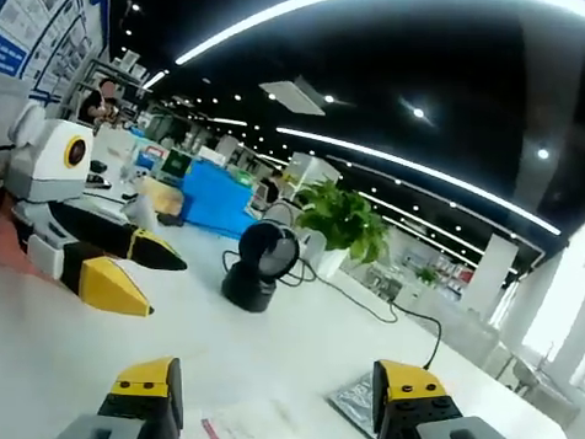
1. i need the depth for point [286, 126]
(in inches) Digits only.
217.2
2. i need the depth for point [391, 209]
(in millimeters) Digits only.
5451
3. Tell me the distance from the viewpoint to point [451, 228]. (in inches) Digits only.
194.5
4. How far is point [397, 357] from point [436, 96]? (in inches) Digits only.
118.6
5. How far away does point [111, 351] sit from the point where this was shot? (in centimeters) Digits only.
15.7
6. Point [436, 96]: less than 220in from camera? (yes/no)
yes
